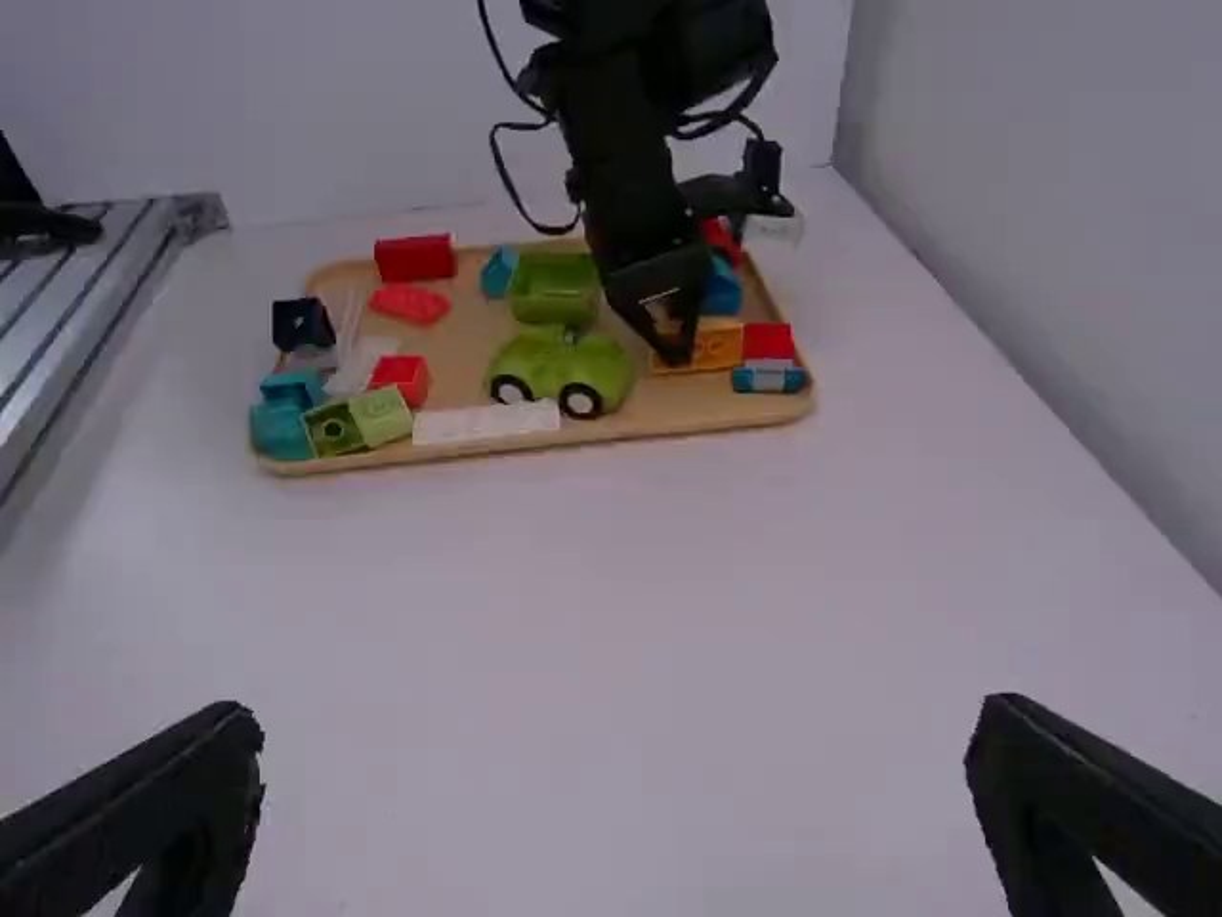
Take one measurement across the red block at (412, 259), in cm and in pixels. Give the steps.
Actual size ≈ 6.4 cm
Opposite edges: (377, 262), (453, 256)
Size in the image = sqrt((453 - 377)^2 + (262 - 256)^2) = 76 px
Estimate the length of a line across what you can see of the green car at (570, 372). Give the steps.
Actual size ≈ 9.4 cm
Opposite edges: (497, 357), (631, 385)
Size in the image = sqrt((631 - 497)^2 + (385 - 357)^2) = 137 px
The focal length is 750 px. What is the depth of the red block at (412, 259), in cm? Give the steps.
Depth = focal length * actual size / size in the image = 750 * 6.4 / 76 = 63.2 cm
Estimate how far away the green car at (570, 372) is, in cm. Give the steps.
Depth = focal length * actual size / size in the image = 750 * 9.4 / 137 = 51.5 cm
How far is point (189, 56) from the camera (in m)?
0.641
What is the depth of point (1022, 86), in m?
0.523
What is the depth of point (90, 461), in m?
0.497
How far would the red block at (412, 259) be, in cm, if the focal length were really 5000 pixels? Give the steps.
Depth = focal length * actual size / size in the image = 5000 * 6.4 / 76 = 421.1 cm
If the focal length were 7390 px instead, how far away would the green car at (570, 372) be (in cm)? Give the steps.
Depth = focal length * actual size / size in the image = 7390 * 9.4 / 137 = 507.1 cm
